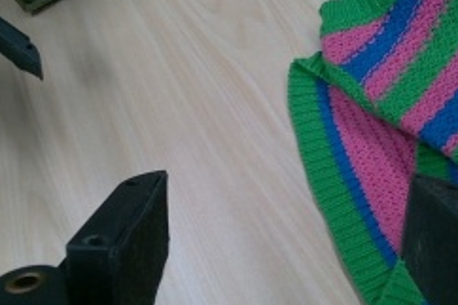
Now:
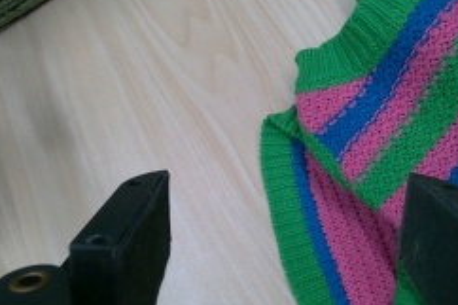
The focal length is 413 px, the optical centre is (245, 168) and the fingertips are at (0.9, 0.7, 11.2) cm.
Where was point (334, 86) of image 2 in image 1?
[355, 26]
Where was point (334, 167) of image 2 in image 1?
[357, 91]
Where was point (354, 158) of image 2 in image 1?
[375, 82]
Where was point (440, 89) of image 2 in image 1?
[450, 16]
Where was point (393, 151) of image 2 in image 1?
[410, 74]
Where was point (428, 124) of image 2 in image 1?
[441, 47]
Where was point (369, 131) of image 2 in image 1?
[388, 61]
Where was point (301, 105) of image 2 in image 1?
[326, 44]
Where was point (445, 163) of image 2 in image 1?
[457, 77]
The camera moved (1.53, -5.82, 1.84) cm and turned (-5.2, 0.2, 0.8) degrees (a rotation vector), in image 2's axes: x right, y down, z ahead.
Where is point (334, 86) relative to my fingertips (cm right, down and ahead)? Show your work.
Match in image 1: (355, 26)
Lens distortion: small
With the camera's turn undone = (355, 26) rotated by (5.2, -0.2, -0.8) degrees = (355, -19)
Parallax in y = -19 - 86 = -105 px
Pixels from centre = -19 - 168 = -187 px
Depth = (focal length · move down - pixels from centre · move ahead) / parallax = (413 · (-5.82) - (-187) · 1.84) / (-105) = (-2403.66 - (-344.08)) / (-105) = -2059.58 / (-105) = 19.6 cm
Right of the camera = (x - centre x) · depth / focal length = (334 - 245) · 19.6 / 413 = 4.2 cm
Down from the camera = (y - centre y) · depth / focal length = (86 - 168) · 19.6 / 413 = -3.9 cm
From the fingertips = (right, down, depth) - fingertips = (4.2, -3.9, 19.6) - (0.9, 0.7, 11.2) = (3.3, -4.6, 8.4) cm
Between the fingers? no
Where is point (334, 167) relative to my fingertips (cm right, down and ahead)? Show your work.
Match in image 1: (357, 91)
Lens distortion: small
With the camera's turn undone = (357, 91) rotated by (5.2, -0.2, -0.8) degrees = (356, 50)
Parallax in y = 50 - 167 = -117 px
Pixels from centre = 50 - 168 = -118 px
Depth = (focal length · move down - pixels from centre · move ahead) / parallax = (413 · (-5.82) - (-118) · 1.84) / (-117) = (-2403.66 - (-217.12)) / (-117) = -2186.54 / (-117) = 18.7 cm
Right of the camera = (x - centre x) · depth / focal length = (334 - 245) · 18.7 / 413 = 4.0 cm
Down from the camera = (y - centre y) · depth / focal length = (167 - 168) · 18.7 / 413 = 0.0 cm
From the fingertips = (right, down, depth) - fingertips = (4.0, 0.0, 18.7) - (0.9, 0.7, 11.2) = (3.1, -0.7, 7.5) cm
Between the fingers? no
